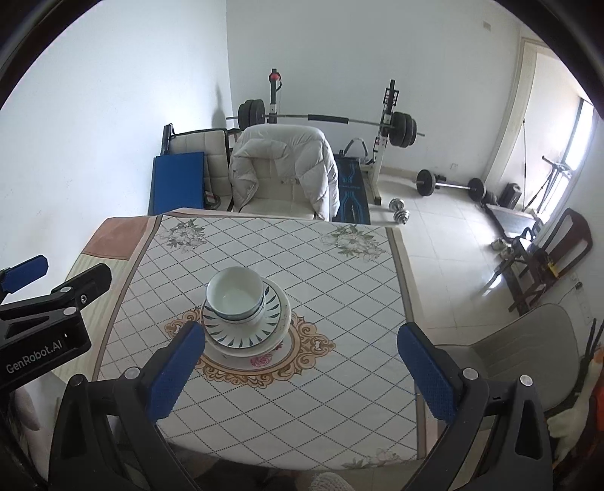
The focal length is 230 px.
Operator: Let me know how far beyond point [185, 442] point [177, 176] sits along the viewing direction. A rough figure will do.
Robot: Point [177, 176] is farther by 0.8 m.
